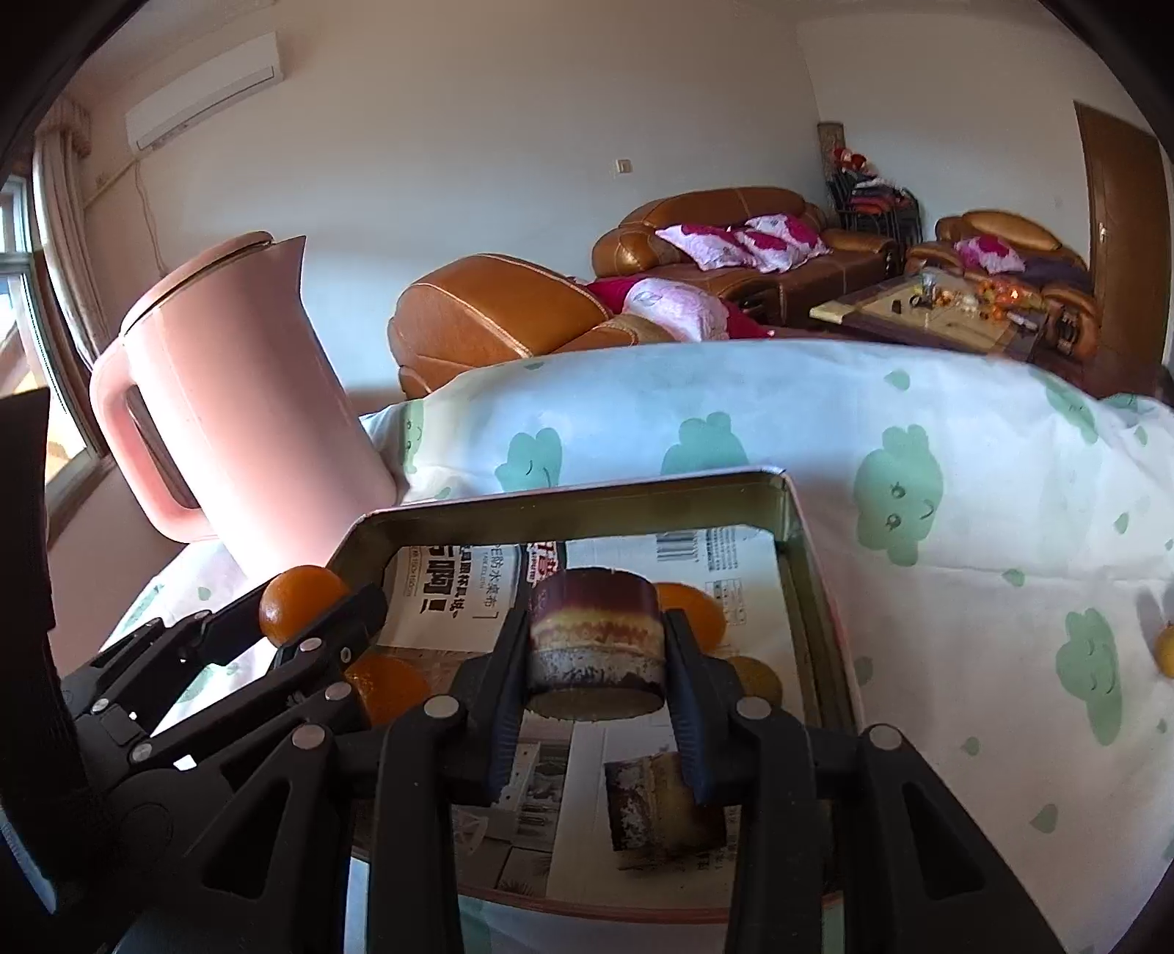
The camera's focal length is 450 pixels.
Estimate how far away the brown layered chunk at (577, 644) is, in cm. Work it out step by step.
Physical span ≈ 3.1 cm
Endpoints: (529, 643), (665, 646)
Apparent span = √((665 - 529)² + (646 - 643)²) = 136 px
Distance = focal length × physical span / apparent span = 450 × 3.1 / 136 = 10.3 cm
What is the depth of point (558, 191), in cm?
200.6
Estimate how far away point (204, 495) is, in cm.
20.5
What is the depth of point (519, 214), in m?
1.97
